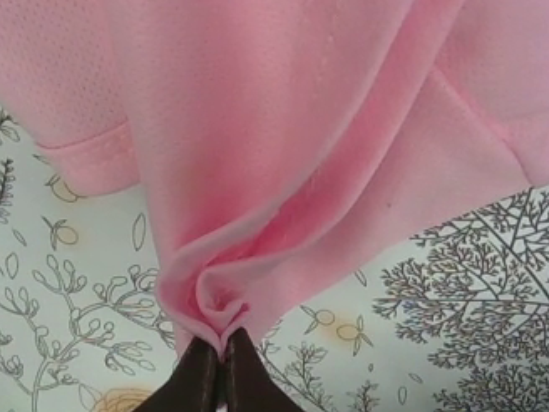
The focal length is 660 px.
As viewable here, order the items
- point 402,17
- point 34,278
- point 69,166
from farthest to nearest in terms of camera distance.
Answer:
point 34,278, point 69,166, point 402,17

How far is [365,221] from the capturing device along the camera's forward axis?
6.50 inches

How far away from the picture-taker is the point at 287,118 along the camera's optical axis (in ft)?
0.495

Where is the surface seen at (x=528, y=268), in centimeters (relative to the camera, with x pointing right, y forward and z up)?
(6.6, 17.6, -1.7)

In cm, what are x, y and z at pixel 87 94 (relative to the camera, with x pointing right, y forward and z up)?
(-4.4, 15.3, 2.6)

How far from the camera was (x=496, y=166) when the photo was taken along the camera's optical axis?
0.506ft

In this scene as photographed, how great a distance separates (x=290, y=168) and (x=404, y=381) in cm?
9.2

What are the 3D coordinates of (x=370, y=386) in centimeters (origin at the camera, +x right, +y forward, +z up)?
(3.1, 21.1, -5.8)

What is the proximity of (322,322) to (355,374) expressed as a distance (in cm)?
2.5

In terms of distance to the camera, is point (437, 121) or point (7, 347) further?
point (7, 347)

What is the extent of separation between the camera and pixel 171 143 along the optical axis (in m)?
0.151

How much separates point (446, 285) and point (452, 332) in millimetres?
18

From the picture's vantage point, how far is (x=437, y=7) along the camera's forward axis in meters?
0.136

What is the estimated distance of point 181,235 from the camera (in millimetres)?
157

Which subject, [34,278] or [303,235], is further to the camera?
[34,278]

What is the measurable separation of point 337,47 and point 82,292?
0.374 ft

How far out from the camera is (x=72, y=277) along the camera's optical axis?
0.658 feet

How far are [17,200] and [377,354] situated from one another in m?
0.117

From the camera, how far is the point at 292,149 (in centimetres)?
15.3

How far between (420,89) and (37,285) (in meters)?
0.132

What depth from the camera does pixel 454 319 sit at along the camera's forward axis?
0.189 meters

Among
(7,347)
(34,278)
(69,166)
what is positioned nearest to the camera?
(69,166)

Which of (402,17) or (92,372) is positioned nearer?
(402,17)
